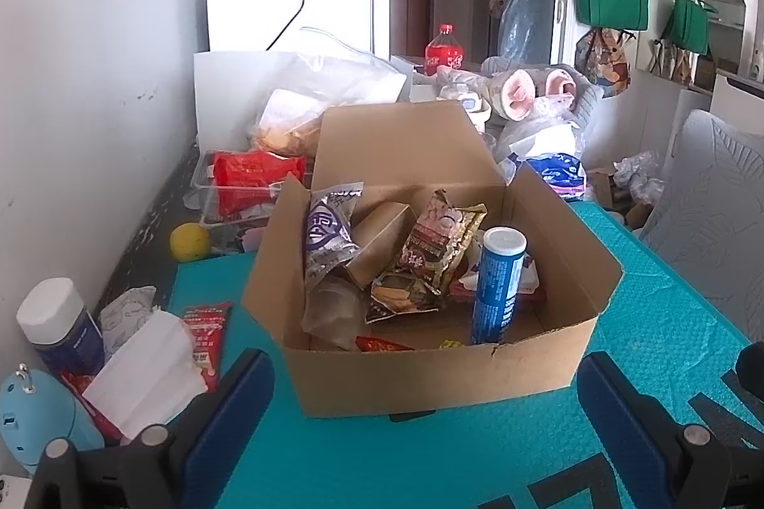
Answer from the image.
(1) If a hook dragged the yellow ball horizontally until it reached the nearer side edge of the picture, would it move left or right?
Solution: Left.
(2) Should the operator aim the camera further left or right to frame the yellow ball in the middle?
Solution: Left.
